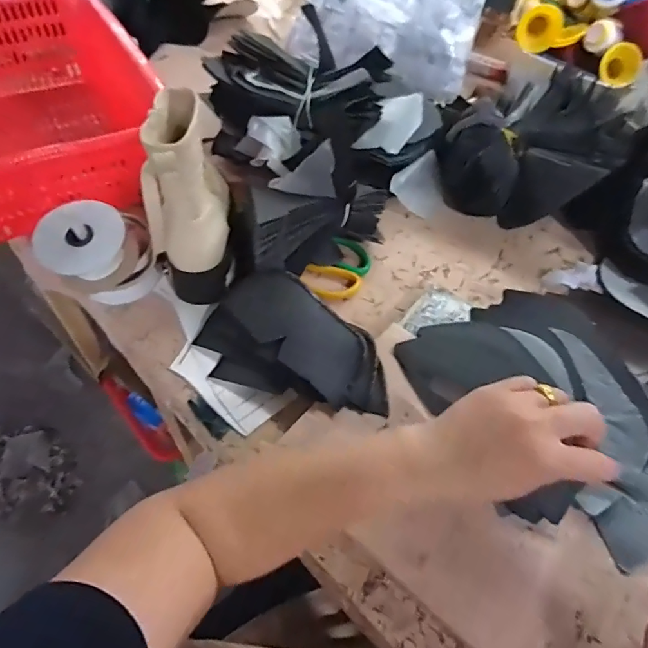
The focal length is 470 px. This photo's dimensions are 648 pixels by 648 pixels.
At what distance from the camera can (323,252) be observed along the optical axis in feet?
1.924

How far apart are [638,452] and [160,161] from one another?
1.641 feet

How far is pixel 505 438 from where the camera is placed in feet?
0.986

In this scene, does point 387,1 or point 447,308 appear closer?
point 447,308

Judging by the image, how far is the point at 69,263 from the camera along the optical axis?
502 millimetres

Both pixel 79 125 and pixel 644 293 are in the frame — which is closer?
pixel 644 293

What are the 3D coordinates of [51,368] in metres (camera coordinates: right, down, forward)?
(-0.748, 0.121, 1.288)

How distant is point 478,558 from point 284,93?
547 mm

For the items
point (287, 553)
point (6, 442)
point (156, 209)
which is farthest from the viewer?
point (6, 442)

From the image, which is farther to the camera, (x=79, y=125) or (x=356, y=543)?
(x=79, y=125)

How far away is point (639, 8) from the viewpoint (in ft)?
2.282

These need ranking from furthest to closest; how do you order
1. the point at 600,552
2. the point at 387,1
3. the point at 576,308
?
the point at 387,1, the point at 576,308, the point at 600,552

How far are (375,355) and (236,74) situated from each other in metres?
0.387

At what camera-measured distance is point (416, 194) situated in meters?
0.650

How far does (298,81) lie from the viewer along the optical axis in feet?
1.974

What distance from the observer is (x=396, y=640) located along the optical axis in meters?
0.385

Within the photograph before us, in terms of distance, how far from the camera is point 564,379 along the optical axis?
0.476m

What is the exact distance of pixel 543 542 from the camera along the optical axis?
1.365 feet

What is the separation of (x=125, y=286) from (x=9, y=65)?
0.493m

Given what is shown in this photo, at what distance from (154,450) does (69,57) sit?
2.528 feet

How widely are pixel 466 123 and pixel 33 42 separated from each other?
68.4 cm

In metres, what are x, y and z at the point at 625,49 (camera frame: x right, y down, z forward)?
(0.441, -0.402, 0.687)

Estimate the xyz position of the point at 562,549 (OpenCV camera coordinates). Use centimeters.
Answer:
(20.9, 19.8, 41.3)
